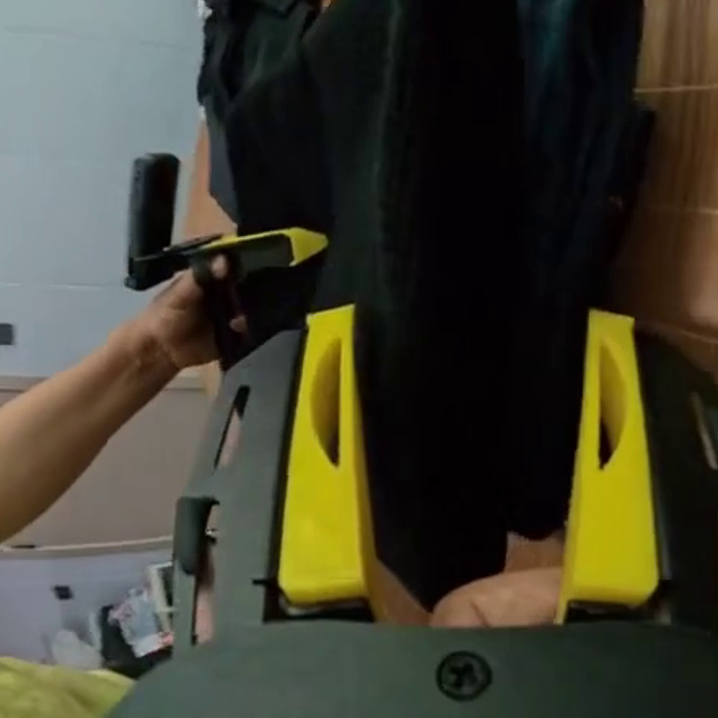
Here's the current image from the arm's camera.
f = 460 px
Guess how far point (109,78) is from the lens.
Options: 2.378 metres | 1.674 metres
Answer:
1.674 metres
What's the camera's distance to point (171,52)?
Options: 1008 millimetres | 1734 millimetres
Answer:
1734 millimetres
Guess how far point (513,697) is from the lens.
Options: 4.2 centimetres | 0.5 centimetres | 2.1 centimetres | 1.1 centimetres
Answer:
4.2 centimetres
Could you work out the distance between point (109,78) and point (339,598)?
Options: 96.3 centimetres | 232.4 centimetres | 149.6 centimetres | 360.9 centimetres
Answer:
232.4 centimetres
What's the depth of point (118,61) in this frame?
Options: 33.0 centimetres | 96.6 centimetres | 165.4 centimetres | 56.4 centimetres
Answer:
165.4 centimetres
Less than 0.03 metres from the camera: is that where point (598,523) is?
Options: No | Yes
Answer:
No
